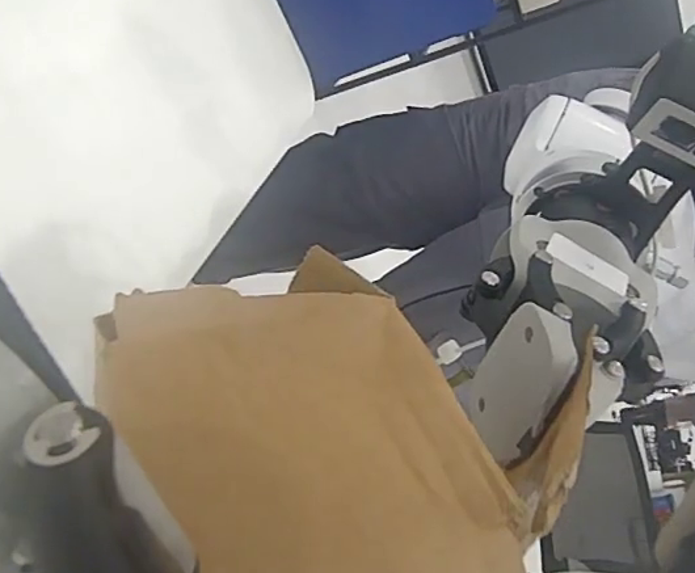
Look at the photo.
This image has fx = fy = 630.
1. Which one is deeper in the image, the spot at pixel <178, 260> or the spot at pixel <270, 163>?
The spot at pixel <270, 163>
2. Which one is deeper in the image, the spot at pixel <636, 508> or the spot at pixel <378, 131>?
The spot at pixel <636, 508>
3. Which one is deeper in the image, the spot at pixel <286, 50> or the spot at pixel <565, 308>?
The spot at pixel <286, 50>
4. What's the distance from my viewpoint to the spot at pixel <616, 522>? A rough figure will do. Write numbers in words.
One thousand seven hundred sixty-six millimetres
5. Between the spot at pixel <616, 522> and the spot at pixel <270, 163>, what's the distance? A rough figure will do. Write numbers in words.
One thousand six hundred eighty-three millimetres
